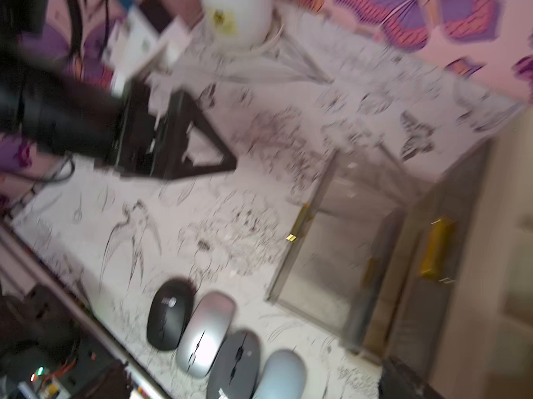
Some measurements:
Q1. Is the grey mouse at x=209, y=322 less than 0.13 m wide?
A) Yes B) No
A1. A

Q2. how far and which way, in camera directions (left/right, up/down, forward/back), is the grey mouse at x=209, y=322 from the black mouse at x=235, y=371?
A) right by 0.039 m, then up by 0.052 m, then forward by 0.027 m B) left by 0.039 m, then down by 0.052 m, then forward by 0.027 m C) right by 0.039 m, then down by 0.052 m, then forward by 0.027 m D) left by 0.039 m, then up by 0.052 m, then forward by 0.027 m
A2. D

